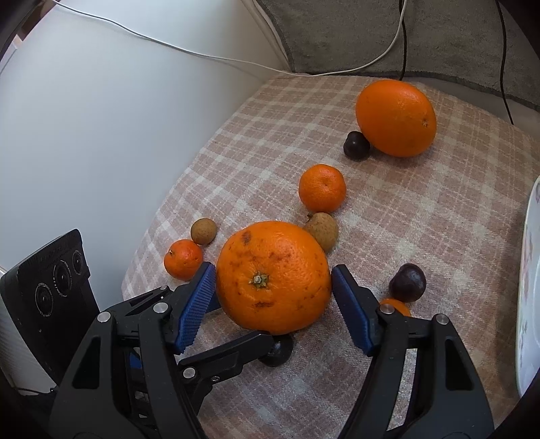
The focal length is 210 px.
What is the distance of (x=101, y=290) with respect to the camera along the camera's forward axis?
0.264 metres

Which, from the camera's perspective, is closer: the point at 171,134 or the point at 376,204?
the point at 376,204

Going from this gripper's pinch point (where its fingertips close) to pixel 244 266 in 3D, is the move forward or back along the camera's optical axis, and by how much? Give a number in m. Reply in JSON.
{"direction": "back", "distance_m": 0.023}

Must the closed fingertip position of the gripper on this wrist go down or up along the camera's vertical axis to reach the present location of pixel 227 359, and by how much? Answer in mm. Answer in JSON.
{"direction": "down", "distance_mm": 39}

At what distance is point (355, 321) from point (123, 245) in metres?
0.346

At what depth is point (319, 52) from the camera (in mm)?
256

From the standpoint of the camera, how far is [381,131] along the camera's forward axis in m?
0.133

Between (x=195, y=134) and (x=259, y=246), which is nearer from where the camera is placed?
(x=259, y=246)

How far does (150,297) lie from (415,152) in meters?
0.245

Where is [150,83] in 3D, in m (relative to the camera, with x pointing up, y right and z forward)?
(0.181, -0.169, 0.211)

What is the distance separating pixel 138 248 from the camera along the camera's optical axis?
28.1 centimetres

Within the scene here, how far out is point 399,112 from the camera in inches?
4.47

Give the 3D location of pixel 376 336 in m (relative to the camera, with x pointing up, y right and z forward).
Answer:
(-0.046, 0.039, 0.060)

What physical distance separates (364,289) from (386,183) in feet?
0.326

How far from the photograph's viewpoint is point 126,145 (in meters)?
0.229

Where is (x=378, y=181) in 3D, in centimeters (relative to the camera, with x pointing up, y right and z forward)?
(2.6, 8.8, 15.3)

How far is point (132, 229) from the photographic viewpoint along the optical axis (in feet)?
0.925

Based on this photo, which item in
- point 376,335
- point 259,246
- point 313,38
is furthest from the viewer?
point 313,38

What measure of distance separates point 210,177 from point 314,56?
26.3cm

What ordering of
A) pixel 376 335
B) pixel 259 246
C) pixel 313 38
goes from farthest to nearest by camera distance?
pixel 313 38
pixel 259 246
pixel 376 335

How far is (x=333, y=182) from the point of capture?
0.143 meters

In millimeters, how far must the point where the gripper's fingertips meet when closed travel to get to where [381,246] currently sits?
77

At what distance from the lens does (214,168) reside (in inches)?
10.60

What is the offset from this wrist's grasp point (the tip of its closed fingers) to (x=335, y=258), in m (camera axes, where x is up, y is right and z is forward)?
(0.004, 0.045, 0.013)

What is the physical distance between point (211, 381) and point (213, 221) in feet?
0.502

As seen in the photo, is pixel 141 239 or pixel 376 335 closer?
pixel 376 335

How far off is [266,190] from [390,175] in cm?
11.6
